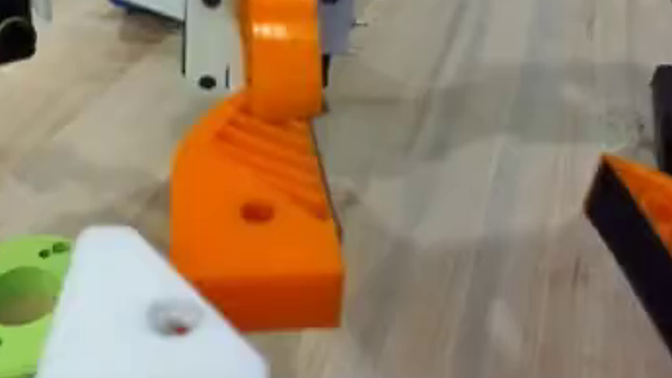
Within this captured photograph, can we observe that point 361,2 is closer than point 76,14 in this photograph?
No

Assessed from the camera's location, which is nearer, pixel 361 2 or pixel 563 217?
pixel 563 217

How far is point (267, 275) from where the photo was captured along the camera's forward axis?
149mm

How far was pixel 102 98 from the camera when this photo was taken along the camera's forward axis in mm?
506

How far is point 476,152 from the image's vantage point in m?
0.489

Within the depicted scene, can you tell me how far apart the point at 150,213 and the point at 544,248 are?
0.229 meters

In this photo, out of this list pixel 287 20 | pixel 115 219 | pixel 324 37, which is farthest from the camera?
pixel 115 219

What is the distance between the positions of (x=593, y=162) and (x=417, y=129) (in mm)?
116

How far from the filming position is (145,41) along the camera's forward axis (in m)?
0.575

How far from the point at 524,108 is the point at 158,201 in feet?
0.916

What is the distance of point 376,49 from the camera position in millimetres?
592

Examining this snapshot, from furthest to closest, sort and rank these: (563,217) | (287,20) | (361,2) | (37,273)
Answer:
(361,2) → (563,217) → (37,273) → (287,20)

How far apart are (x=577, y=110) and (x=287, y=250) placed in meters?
0.436

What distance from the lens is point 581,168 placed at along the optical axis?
48.4cm

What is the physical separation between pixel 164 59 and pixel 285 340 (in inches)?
11.42

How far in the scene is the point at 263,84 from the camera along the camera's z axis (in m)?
0.185

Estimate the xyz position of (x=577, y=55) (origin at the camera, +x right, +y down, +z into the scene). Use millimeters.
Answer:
(199, -112, 605)

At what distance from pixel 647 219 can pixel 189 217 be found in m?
0.119

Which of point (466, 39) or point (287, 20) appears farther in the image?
point (466, 39)

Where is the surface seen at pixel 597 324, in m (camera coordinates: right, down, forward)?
(0.131, 0.068, 0.381)

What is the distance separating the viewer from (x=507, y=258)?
1.356ft

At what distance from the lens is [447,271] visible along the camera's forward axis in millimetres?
401

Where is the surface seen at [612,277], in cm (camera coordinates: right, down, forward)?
(14.9, 4.7, 40.8)
